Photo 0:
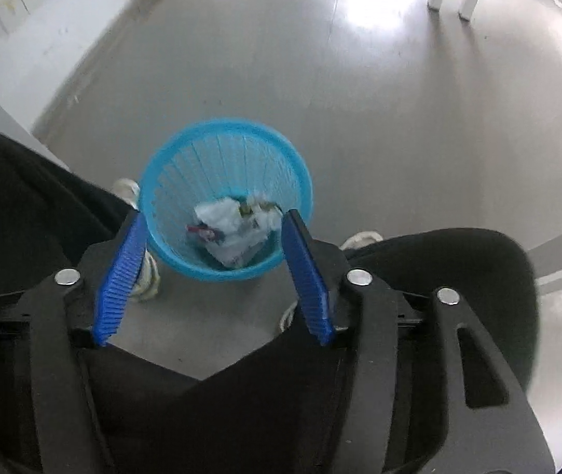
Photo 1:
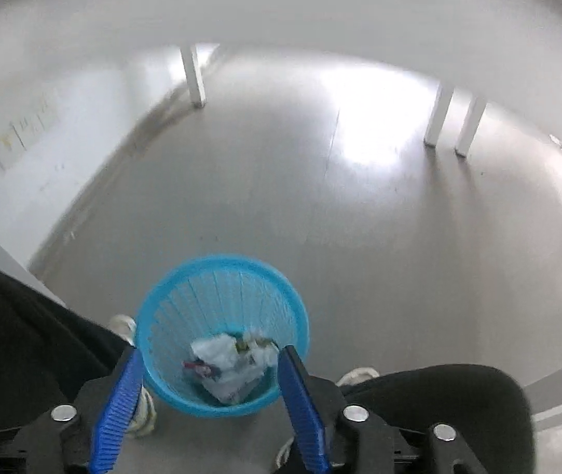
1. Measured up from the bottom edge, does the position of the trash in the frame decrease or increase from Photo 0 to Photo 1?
decrease
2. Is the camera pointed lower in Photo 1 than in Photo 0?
no
